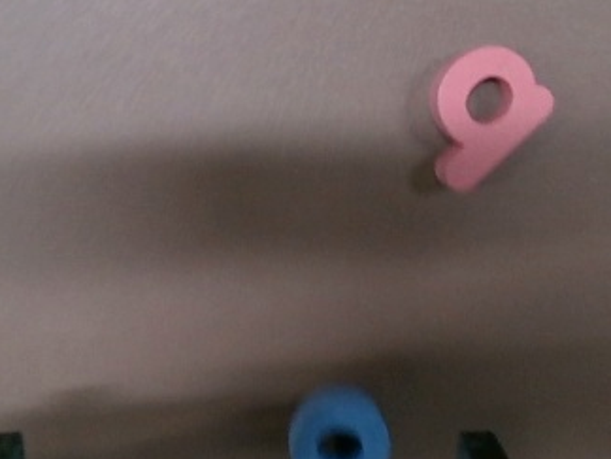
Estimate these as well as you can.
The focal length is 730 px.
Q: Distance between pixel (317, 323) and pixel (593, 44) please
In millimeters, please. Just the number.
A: 98
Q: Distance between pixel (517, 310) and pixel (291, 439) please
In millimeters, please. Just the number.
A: 66
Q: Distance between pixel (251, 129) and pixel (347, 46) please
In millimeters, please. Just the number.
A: 30
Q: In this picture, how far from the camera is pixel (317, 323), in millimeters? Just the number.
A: 185
